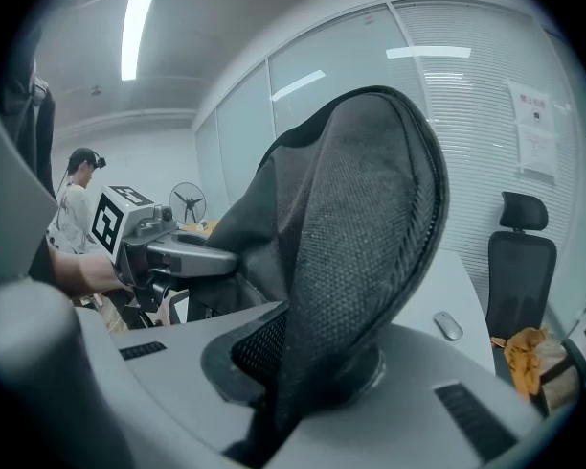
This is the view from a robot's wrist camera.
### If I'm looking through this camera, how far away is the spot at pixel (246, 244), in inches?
6.3 in.

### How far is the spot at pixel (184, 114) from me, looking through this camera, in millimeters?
1779 mm.

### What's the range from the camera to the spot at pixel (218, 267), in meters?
0.153 m.

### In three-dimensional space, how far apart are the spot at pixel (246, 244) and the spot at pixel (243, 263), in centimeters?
2.3 cm.

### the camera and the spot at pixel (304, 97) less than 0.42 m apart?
No.

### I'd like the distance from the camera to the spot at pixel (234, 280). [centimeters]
16.1 cm.

